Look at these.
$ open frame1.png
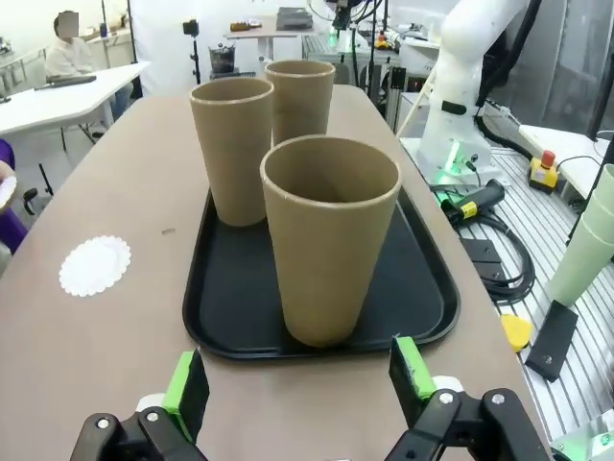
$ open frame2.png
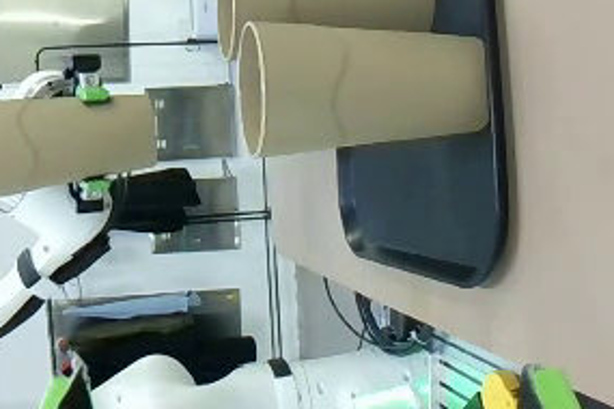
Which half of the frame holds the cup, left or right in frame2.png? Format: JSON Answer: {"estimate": "left"}
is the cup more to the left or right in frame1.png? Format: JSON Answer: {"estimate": "right"}
